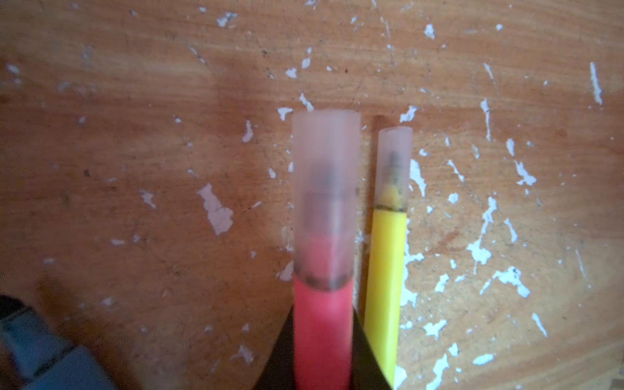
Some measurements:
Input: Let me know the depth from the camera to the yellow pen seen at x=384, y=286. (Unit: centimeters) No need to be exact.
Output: 10 cm
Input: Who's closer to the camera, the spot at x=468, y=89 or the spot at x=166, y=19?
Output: The spot at x=166, y=19
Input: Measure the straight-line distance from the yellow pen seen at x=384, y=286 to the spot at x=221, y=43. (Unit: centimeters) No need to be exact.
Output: 12 cm
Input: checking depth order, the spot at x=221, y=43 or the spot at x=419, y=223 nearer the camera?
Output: The spot at x=221, y=43
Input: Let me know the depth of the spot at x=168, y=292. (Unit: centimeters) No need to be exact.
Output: 9 cm
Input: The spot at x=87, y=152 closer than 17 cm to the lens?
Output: Yes
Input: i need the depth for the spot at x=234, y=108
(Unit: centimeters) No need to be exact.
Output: 9 cm
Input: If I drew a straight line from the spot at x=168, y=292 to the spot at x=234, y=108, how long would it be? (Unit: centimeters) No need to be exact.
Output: 7 cm
